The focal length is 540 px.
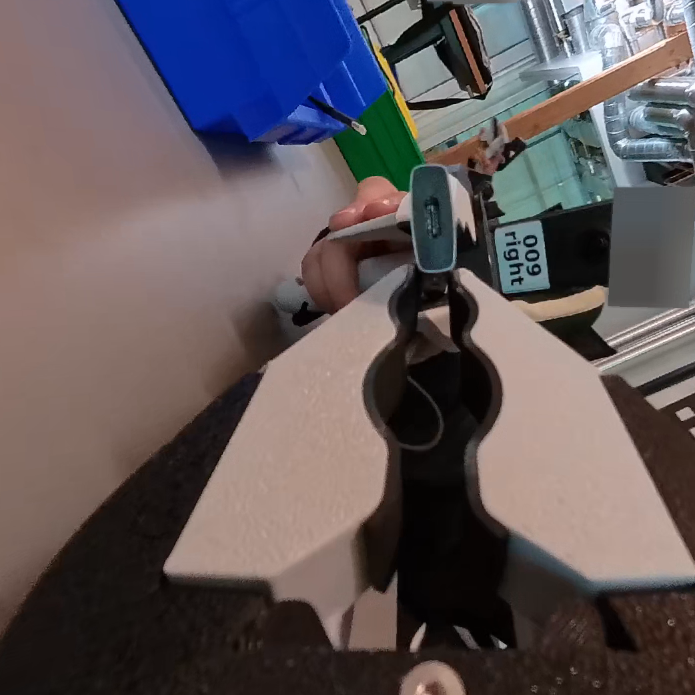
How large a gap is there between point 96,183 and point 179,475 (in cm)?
17.2

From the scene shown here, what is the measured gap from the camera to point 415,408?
14.11 inches

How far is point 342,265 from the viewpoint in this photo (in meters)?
0.265

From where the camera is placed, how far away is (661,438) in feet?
0.253

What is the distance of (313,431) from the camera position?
0.285 feet

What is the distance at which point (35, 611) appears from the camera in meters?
0.069

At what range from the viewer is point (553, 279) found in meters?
0.291

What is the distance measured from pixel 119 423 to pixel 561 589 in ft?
0.478

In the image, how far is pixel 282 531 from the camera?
0.238 ft

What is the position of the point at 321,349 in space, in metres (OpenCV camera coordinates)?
(-0.004, 0.000, 0.105)

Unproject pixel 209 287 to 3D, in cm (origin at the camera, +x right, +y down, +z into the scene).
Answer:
(-6.0, -2.8, 25.8)

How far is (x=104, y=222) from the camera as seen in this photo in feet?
0.691

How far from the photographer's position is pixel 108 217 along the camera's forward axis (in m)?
0.214

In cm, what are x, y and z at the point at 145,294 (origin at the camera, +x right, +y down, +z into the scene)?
(-7.2, -2.0, 21.4)
